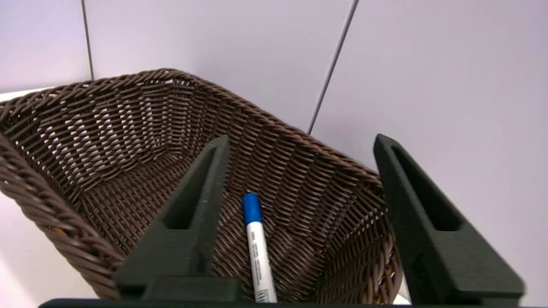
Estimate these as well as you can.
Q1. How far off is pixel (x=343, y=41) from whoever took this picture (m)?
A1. It's roughly 0.241 m from the lens.

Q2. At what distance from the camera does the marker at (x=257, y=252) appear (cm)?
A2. 28.1 cm, roughly.

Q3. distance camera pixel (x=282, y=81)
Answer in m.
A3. Depth: 0.292 m.

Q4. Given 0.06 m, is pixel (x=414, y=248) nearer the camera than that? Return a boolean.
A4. false

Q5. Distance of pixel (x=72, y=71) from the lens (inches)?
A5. Around 19.0 in.

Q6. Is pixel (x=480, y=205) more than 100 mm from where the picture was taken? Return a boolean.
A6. true

